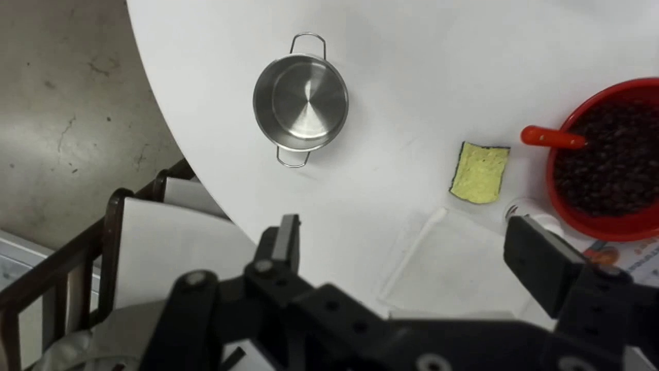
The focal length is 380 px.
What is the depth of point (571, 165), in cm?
39.4
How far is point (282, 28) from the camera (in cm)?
41.7
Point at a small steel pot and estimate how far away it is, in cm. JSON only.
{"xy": [301, 103], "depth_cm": 43.6}
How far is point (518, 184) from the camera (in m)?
0.435
